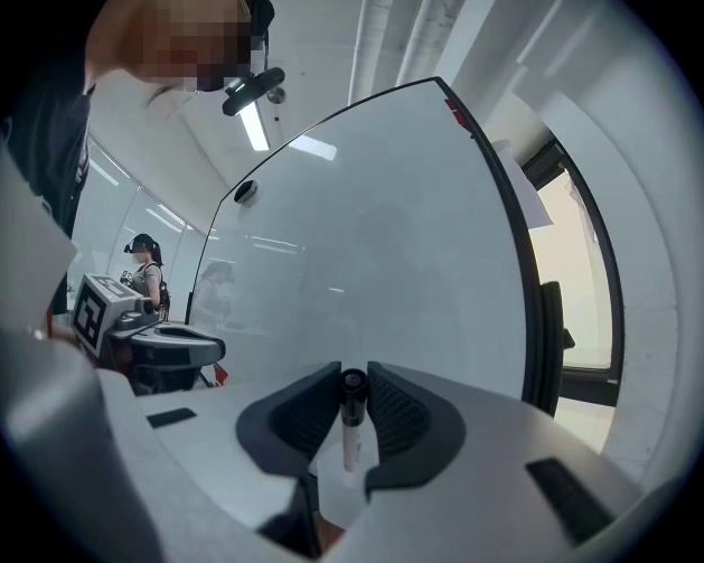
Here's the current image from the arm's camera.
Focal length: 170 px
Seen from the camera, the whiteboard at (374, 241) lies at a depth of 23 centimetres.
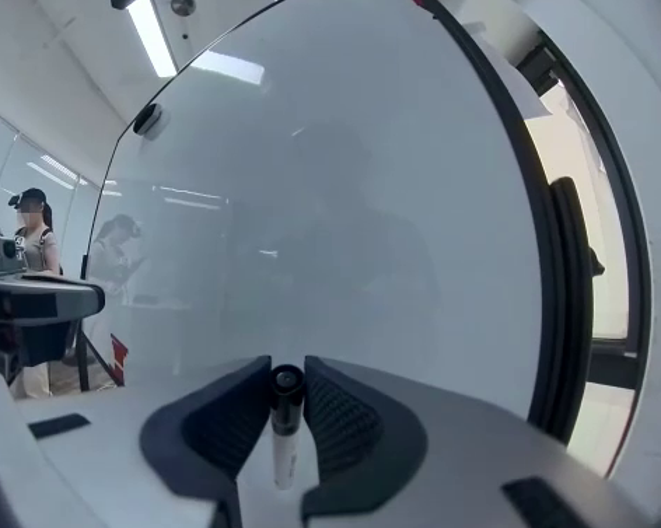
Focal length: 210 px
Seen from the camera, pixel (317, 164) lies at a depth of 19 centimetres.
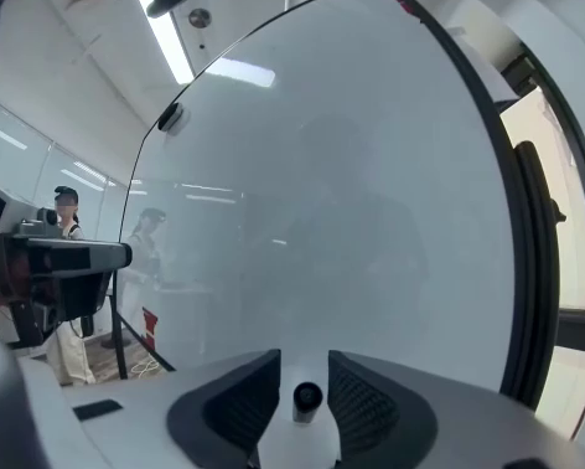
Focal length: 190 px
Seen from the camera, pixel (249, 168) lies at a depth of 25 centimetres.
